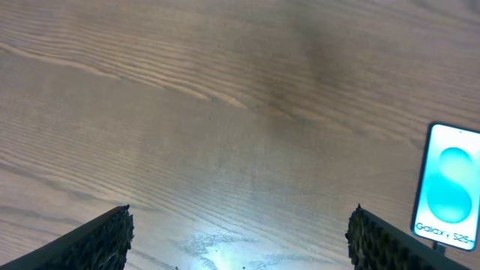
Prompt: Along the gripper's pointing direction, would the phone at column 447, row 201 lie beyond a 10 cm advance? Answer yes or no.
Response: Yes.

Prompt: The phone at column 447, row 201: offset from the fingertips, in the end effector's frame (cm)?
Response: right by 27.4, down by 14.8, forward by 18.0

